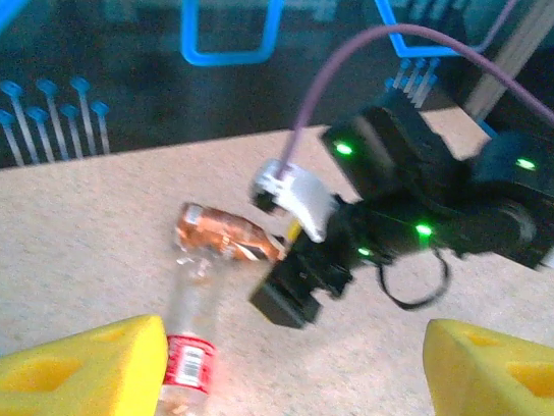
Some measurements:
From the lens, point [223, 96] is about 60 cm away.
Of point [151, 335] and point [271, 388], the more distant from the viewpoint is point [271, 388].
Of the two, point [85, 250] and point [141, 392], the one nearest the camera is point [141, 392].
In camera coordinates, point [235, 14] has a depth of 51 cm.
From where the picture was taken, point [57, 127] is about 53 cm away.
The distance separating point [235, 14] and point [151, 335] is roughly 50 cm.
